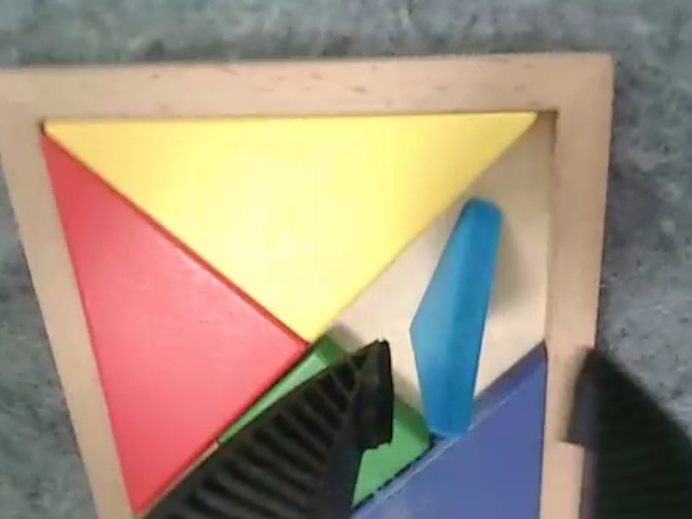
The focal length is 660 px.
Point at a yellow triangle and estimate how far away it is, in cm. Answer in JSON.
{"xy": [300, 208], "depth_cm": 14.0}
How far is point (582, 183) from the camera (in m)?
0.136
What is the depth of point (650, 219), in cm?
14.5
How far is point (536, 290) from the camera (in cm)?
14.7
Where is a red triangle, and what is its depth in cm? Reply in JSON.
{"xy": [188, 352], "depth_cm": 15.3}
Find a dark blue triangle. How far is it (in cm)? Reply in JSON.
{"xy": [476, 480], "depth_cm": 16.2}
